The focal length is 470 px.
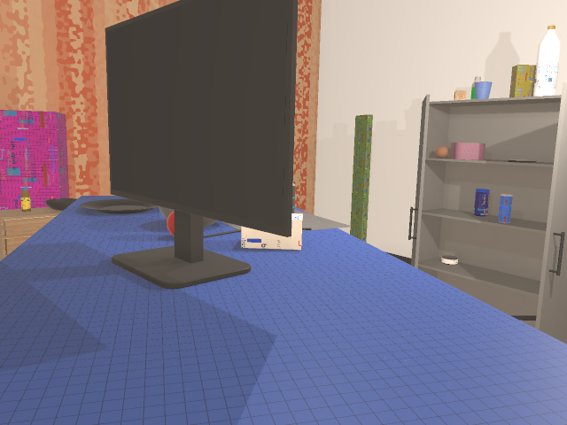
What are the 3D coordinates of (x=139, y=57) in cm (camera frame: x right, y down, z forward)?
(-26.2, -28.2, 85.5)

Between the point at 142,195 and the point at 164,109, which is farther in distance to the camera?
the point at 142,195

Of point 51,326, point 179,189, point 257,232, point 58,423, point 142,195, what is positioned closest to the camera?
point 58,423

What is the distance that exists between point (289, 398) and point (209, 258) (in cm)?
46.2

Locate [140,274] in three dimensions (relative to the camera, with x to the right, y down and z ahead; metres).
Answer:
(-0.228, 0.098, 0.749)

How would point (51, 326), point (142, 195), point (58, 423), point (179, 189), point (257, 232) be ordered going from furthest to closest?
1. point (257, 232)
2. point (142, 195)
3. point (179, 189)
4. point (51, 326)
5. point (58, 423)

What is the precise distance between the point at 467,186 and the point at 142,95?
2109mm

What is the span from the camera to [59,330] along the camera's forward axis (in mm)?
542

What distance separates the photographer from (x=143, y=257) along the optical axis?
0.840m

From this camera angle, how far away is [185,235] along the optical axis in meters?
0.811

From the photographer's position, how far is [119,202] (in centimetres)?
150.6

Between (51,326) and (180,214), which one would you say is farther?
(180,214)

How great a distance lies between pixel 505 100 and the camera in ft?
7.008

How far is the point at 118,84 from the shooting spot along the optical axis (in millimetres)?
928

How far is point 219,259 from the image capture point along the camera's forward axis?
83.4 cm

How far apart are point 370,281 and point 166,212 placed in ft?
1.875

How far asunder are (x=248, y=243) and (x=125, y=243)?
26.2 cm

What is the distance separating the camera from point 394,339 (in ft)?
1.773

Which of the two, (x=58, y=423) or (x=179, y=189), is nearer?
(x=58, y=423)

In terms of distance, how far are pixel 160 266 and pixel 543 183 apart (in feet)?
6.810

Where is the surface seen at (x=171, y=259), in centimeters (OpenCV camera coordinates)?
(-19.7, 8.3, 82.6)

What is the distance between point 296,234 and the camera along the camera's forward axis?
3.154 ft

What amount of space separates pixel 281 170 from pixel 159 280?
0.263 metres
